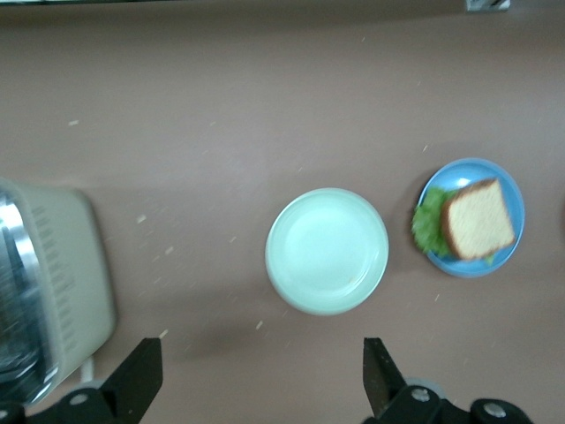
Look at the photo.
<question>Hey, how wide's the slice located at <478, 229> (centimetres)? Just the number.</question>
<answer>10.7</answer>
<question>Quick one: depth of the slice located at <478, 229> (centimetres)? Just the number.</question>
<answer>53.5</answer>
